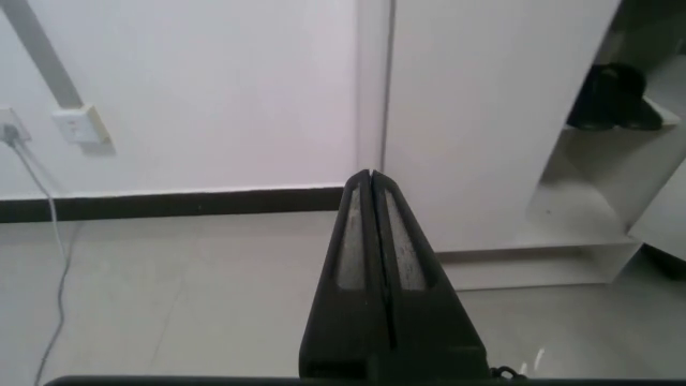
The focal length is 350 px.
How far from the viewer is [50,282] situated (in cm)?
68.5

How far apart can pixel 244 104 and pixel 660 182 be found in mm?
700

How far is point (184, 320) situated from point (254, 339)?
0.137m

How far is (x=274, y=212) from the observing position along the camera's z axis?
802 millimetres

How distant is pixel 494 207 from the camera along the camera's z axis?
51.6 centimetres

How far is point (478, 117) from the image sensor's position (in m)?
0.415

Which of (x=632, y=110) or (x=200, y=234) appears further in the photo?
(x=200, y=234)

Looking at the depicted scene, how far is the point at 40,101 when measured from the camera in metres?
0.626

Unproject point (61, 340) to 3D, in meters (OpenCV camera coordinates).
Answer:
(-0.483, 0.247, 0.604)

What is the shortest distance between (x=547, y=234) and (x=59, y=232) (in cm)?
99.6

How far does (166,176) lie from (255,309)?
0.343 meters

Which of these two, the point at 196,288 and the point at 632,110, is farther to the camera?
the point at 196,288

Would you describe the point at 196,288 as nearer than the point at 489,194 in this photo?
No

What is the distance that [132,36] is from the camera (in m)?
0.571

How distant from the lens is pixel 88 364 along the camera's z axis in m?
0.574

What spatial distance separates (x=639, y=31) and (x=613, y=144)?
0.604 feet

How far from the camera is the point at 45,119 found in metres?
0.648

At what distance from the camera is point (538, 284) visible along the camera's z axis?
673mm

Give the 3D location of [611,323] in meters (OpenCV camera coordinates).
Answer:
(0.494, 0.226, 0.624)

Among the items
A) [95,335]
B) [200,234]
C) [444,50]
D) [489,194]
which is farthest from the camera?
[200,234]

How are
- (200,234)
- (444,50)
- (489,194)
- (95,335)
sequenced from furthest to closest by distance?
1. (200,234)
2. (95,335)
3. (489,194)
4. (444,50)

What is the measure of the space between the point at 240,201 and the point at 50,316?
0.399 metres

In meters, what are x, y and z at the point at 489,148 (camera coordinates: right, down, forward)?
(0.192, -0.064, 0.445)
